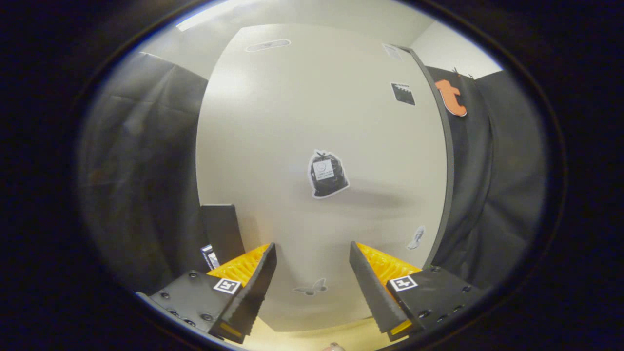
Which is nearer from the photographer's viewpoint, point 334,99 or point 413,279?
point 413,279

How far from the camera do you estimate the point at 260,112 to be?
0.454ft

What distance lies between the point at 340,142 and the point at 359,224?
97 mm

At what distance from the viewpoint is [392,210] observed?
158 millimetres

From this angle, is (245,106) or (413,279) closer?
(413,279)

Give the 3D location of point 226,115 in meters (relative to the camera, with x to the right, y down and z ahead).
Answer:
(-0.093, -0.080, 0.135)

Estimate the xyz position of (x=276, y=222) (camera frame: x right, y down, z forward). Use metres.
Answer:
(-0.038, 0.045, 0.147)

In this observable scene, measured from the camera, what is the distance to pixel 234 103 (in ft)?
0.443

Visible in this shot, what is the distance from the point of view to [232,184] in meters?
0.141

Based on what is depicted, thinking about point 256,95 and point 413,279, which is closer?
point 413,279

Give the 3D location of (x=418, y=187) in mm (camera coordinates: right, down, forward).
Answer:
(119, 7, 160)

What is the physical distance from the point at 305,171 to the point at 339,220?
0.064 metres

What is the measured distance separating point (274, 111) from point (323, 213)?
0.125 metres

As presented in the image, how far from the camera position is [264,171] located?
0.143 meters

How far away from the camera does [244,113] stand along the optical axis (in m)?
0.137

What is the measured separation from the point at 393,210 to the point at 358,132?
10.2 centimetres

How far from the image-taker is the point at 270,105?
0.139 m

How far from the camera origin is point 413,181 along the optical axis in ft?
0.520

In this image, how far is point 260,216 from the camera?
0.146 meters

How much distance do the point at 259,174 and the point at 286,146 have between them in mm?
39

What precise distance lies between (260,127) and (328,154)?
0.073m
